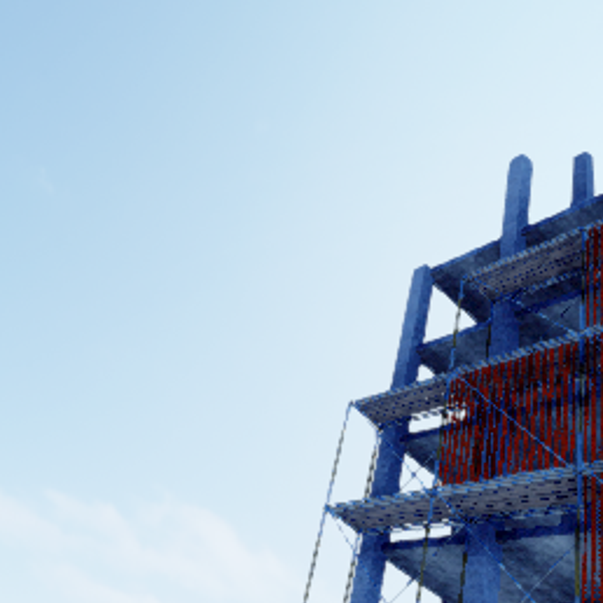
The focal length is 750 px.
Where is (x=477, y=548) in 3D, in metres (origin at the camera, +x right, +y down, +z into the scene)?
(4.48, 6.78, 22.37)

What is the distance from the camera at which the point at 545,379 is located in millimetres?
21683

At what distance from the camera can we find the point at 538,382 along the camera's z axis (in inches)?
942

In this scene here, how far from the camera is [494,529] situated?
22675 millimetres

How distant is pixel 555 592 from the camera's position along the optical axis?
24071mm

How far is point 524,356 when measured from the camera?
22.7 m

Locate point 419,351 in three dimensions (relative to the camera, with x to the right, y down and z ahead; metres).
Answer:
(4.01, 1.89, 30.03)

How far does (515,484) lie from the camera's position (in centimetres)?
2064

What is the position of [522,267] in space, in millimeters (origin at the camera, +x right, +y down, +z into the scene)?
(6547, -1081, 26076)

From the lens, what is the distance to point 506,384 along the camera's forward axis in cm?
2253

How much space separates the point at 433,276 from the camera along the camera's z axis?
107 feet

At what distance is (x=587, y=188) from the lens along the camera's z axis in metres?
35.5

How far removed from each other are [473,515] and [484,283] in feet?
24.0
